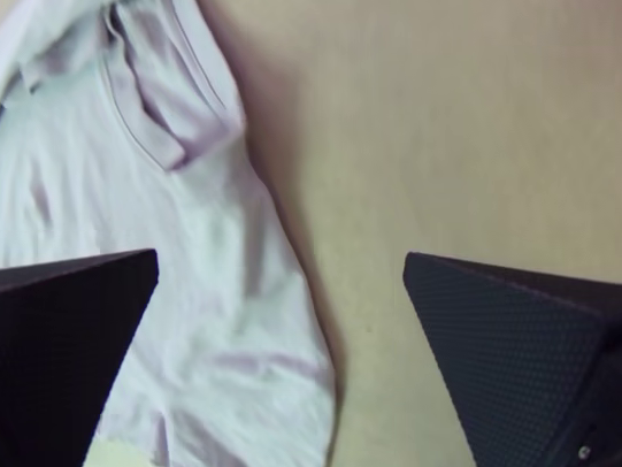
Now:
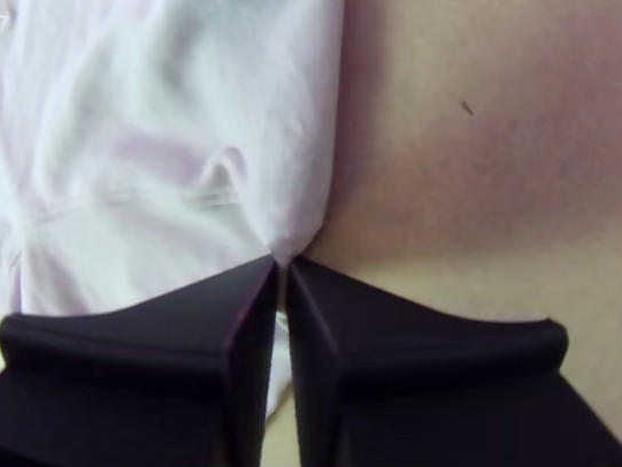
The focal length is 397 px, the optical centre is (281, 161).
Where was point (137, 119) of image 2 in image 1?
[224, 348]
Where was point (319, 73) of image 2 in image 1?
[304, 331]
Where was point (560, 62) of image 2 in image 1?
[410, 302]
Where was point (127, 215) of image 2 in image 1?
[231, 391]
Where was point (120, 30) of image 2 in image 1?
[205, 311]
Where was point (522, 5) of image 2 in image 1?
[386, 283]
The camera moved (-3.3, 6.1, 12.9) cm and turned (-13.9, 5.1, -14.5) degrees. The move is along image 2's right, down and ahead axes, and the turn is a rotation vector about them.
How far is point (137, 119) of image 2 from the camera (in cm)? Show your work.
Same point in image 1: (224, 348)
Lens distortion: too large to triangulate
Estimated depth ≈ 11.5 cm
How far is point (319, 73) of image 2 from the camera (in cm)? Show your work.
Same point in image 1: (304, 331)
Lens distortion: too large to triangulate
Estimated depth ≈ 9.1 cm
